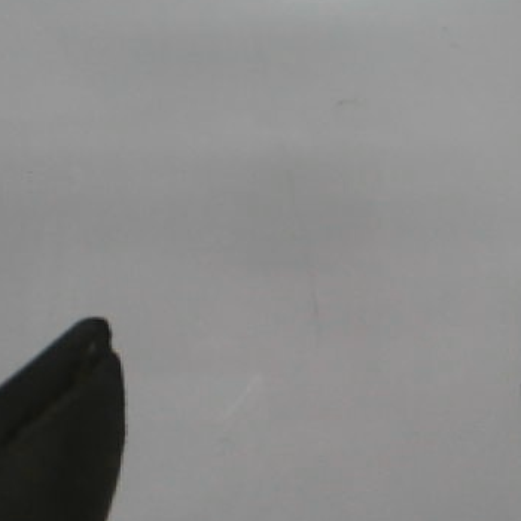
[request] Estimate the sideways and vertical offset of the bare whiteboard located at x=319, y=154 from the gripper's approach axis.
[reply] Left 0.002 metres, then down 0.042 metres.
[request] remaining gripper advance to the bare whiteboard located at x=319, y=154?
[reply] Approximately 0.217 metres.
